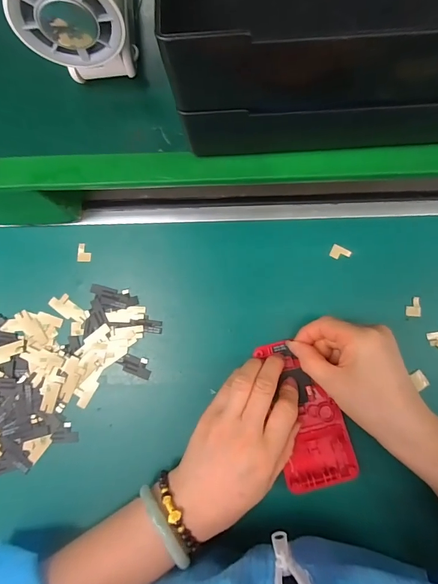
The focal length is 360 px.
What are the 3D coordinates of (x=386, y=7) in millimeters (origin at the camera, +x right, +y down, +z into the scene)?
(106, -179, 205)

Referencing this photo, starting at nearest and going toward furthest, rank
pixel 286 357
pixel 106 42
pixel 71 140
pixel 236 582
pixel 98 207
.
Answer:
pixel 106 42, pixel 236 582, pixel 71 140, pixel 286 357, pixel 98 207

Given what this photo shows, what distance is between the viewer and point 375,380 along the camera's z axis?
27.4 centimetres

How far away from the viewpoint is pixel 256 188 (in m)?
0.368

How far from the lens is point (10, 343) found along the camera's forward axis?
1.148 feet

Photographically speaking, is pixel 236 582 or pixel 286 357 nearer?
pixel 236 582

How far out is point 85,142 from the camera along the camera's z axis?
0.876 ft

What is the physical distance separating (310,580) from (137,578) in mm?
142

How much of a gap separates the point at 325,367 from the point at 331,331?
3.0 centimetres

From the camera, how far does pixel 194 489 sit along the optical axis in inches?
11.39

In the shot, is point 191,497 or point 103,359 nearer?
point 191,497

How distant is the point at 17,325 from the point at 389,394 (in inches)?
13.19

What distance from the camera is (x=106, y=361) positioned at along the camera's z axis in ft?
1.141

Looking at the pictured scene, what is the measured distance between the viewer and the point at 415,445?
0.265 meters

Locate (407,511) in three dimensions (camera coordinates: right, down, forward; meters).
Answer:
(0.163, 0.187, 0.328)

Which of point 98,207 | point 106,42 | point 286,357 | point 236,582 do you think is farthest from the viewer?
point 98,207

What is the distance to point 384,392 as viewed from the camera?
272 mm

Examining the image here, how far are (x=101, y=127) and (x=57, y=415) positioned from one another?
25.9 centimetres

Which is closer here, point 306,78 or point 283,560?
point 283,560

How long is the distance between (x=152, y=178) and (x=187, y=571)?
0.983ft

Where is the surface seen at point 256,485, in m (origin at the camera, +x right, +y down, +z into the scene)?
(0.028, 0.142, 0.283)

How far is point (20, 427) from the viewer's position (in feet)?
1.130

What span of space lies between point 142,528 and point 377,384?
21.4 centimetres
